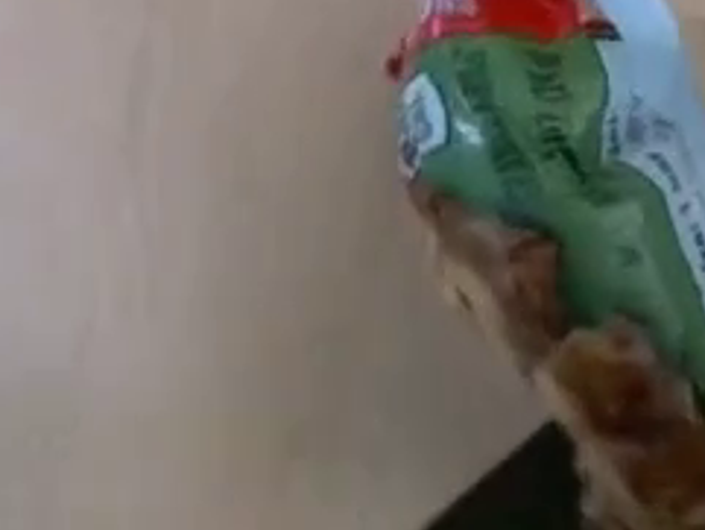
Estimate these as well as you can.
Seen from the camera, pixel 589,238 lies at a depth of 0.085 meters.
The camera is separated from pixel 106,469 by 0.127 meters.
Comparing pixel 557,496 with pixel 340,440, the nearer to the camera is pixel 557,496.
The distance between the lens and pixel 57,361 is 0.128 meters.
Pixel 13,127 sits 0.130 meters from the camera.
